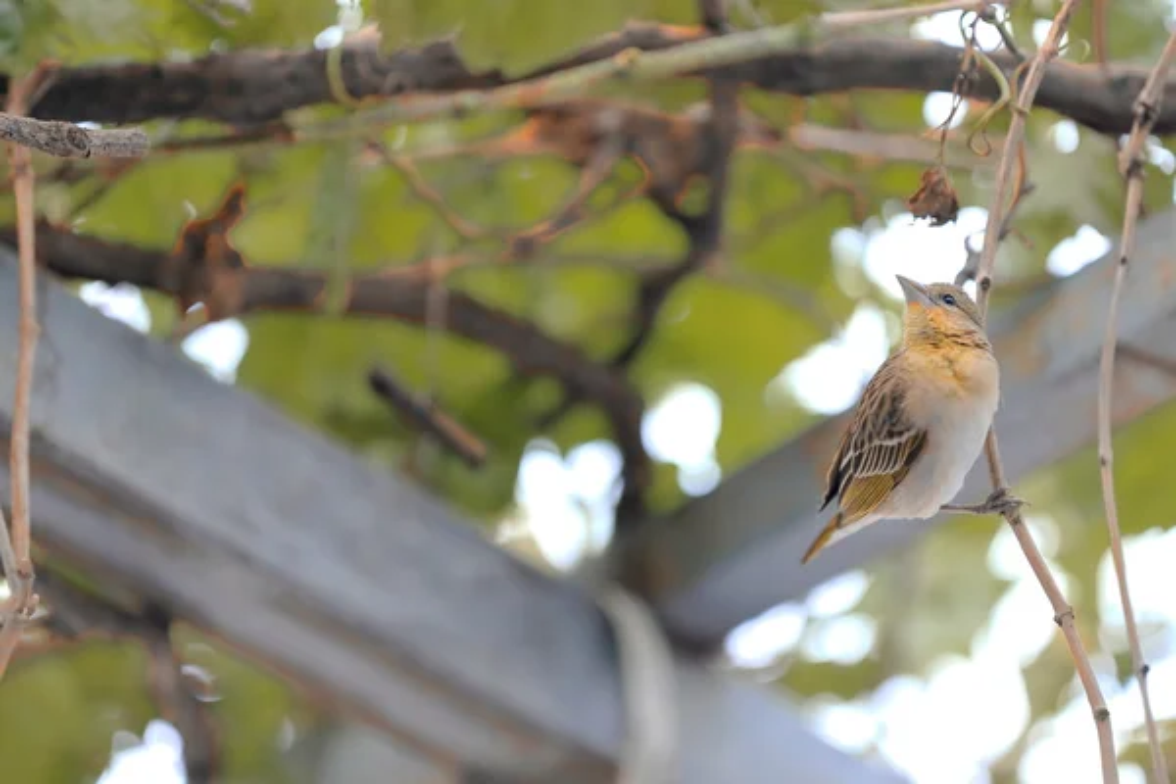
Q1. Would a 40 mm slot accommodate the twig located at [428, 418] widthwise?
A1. yes

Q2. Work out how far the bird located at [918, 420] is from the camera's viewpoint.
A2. 855 mm

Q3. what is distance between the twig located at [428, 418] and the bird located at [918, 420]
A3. 564 mm

